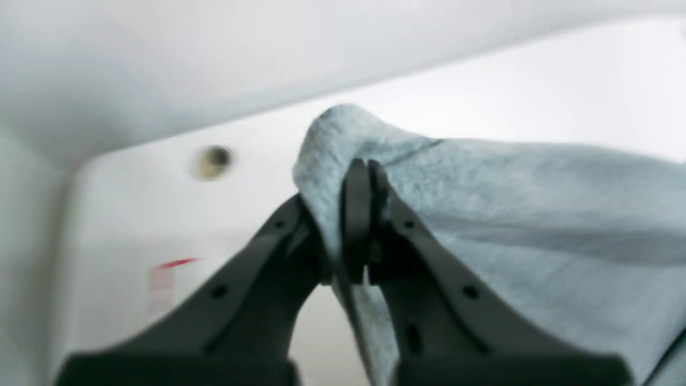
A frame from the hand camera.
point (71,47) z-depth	39.6 centimeters
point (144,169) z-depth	45.8 centimeters
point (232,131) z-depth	47.1 centimeters
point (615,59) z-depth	42.7 centimeters
